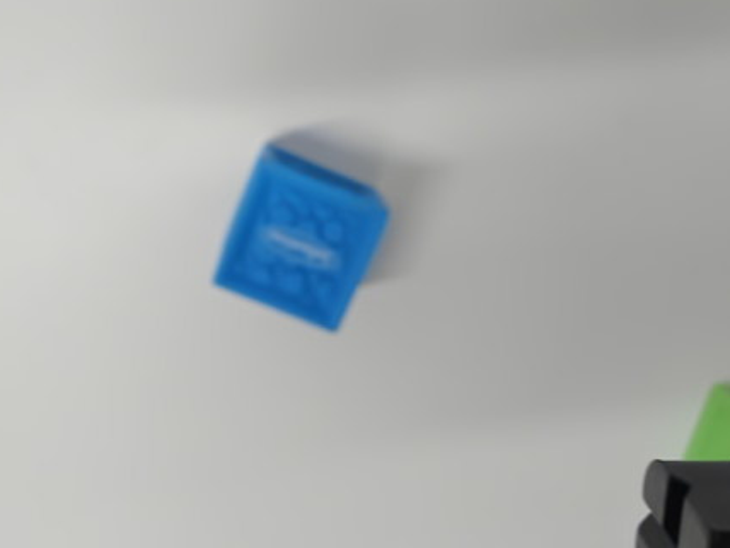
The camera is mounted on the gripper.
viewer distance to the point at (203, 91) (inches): 14.2
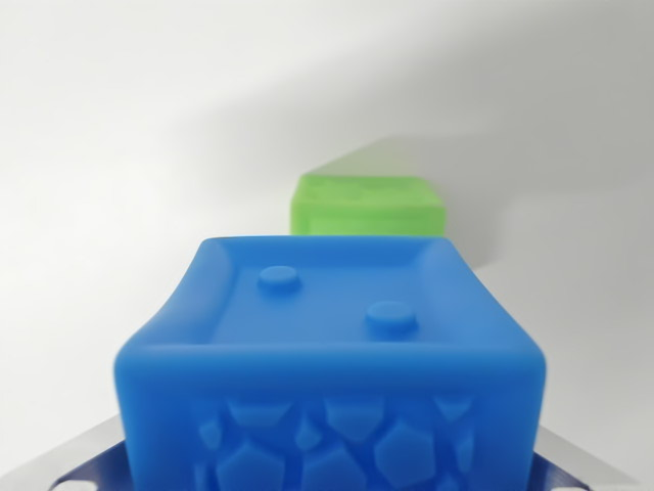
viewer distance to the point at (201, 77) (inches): 8.3
